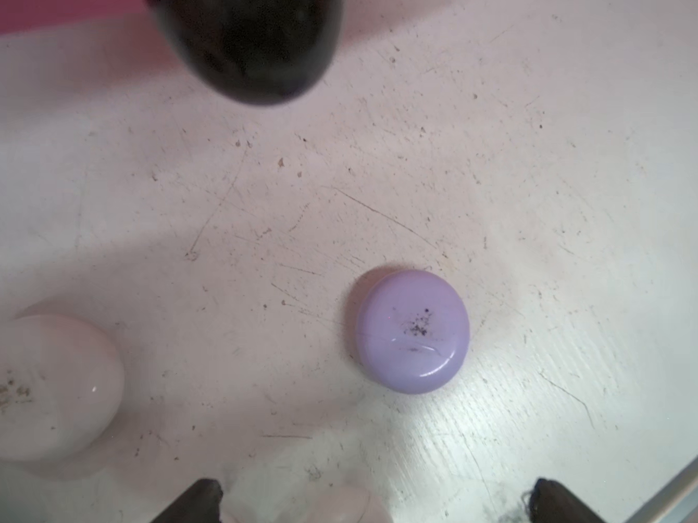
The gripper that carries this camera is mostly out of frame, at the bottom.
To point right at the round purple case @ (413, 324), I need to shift 1.5 cm right and 1.8 cm up.
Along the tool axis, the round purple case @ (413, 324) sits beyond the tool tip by 5.9 cm.
